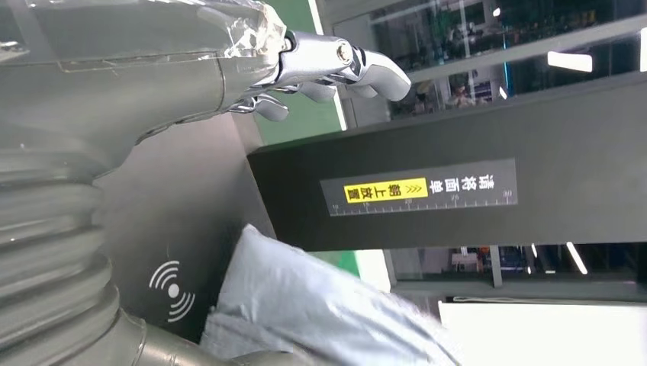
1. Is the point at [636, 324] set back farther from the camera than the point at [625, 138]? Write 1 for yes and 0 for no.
1
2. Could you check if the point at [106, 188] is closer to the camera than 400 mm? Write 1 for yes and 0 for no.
1
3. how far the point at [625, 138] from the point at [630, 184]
About 42 mm
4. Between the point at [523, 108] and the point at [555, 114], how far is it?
About 25 mm
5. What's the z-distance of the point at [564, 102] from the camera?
About 273 mm
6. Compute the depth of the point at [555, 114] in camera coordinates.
About 279 mm
